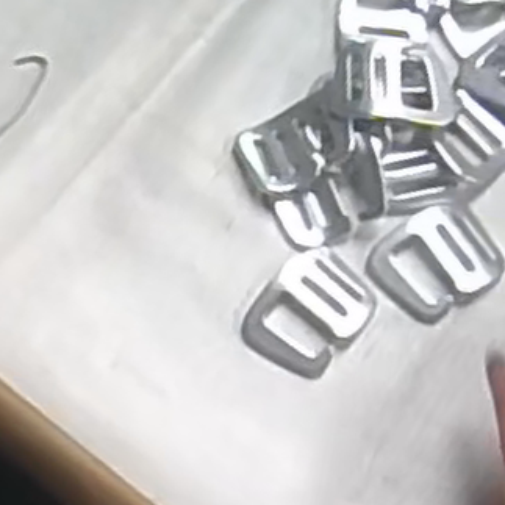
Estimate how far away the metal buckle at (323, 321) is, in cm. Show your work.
Edges: (348, 265), (264, 358)
Physical span ≈ 4.5 cm
Span in pixels = √((348 - 264)² + (358 - 265)²) = 125 px
Focal length ≈ 1090 px
Distance = focal length × physical span / span in pixels = 1090 × 4.5 / 125 = 39.2 cm
